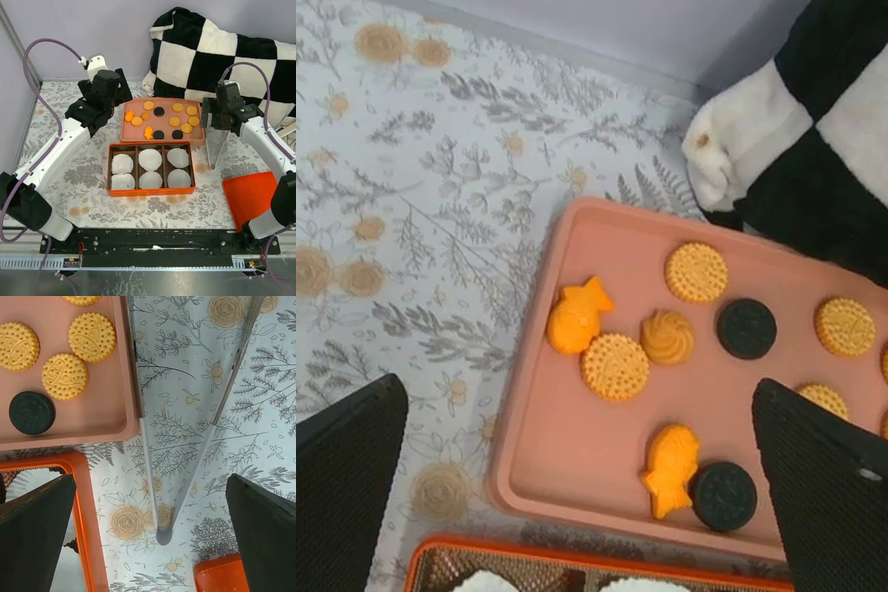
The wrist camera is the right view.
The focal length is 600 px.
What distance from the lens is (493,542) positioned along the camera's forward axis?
350 mm

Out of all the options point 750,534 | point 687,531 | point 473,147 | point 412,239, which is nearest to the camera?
point 687,531

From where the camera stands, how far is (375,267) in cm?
43.1

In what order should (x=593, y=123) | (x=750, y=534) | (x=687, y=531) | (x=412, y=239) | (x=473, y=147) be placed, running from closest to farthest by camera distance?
1. (x=687, y=531)
2. (x=750, y=534)
3. (x=412, y=239)
4. (x=473, y=147)
5. (x=593, y=123)

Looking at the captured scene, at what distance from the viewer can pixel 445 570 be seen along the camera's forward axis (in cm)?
37.4

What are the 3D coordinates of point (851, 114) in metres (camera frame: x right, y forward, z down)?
(0.162, 0.375, -0.113)

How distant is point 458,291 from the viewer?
0.438 meters

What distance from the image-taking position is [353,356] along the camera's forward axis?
40.8 centimetres

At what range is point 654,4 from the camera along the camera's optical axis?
1.553 ft

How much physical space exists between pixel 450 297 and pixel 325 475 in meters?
0.340

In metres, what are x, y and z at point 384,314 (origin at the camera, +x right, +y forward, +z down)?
(-0.148, 0.422, 0.013)

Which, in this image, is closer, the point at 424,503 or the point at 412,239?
the point at 424,503

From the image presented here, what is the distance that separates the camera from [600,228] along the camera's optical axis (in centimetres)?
45.9

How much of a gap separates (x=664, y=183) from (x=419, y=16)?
0.248 metres

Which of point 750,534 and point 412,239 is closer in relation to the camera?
point 750,534

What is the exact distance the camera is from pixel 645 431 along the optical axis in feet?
1.370

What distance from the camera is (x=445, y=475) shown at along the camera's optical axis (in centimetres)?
39.7

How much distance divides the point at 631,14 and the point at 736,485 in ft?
1.224

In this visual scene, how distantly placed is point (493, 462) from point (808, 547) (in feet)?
0.987

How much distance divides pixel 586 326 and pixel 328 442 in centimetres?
31.4

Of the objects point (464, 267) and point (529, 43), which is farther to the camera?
point (529, 43)

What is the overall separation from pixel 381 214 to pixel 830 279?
353 mm

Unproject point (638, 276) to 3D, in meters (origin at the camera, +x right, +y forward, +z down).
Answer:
(0.034, 0.454, -0.014)
